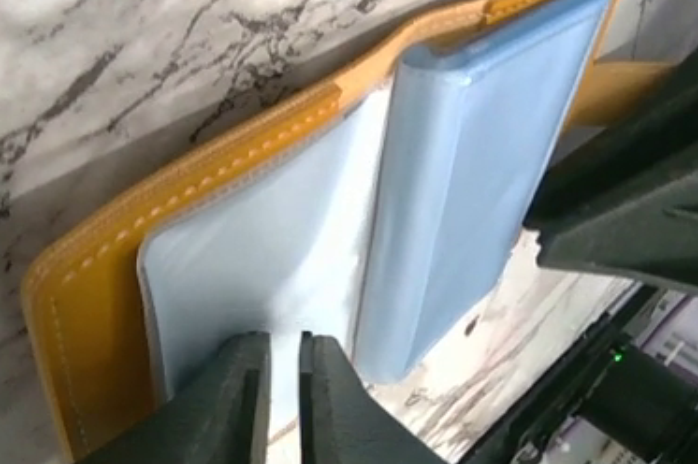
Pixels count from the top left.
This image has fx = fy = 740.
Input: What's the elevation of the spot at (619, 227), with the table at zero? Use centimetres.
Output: 3.4
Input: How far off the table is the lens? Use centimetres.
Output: 7.6
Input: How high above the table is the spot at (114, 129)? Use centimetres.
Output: 0.0
